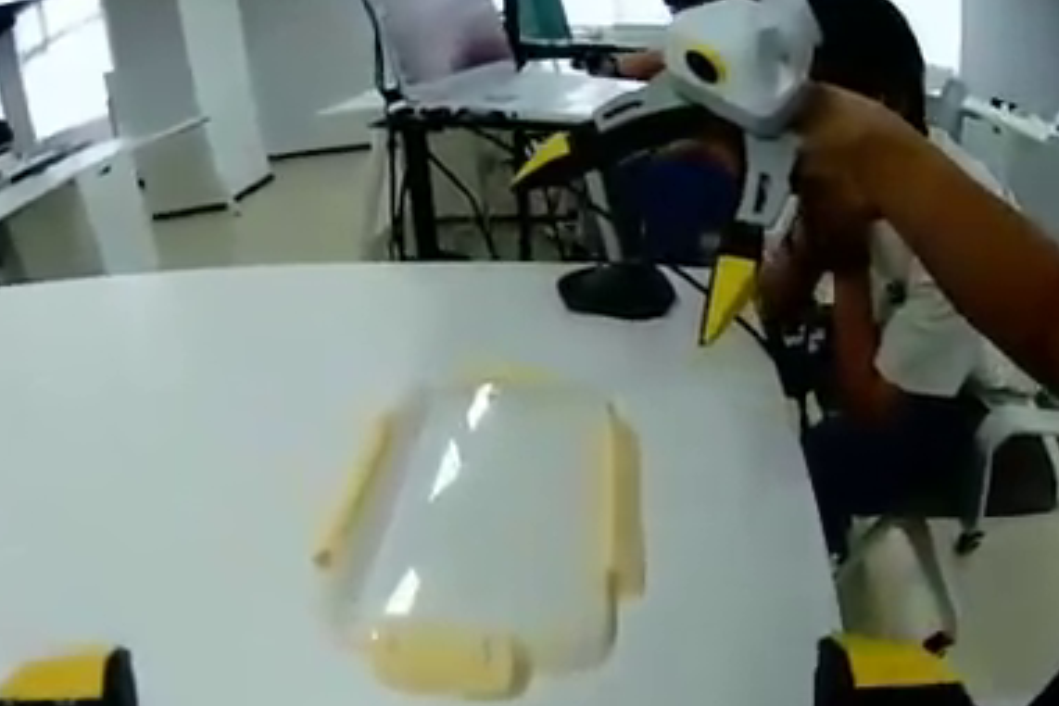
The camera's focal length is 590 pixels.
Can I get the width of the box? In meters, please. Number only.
0.169

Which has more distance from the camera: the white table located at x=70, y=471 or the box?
white table

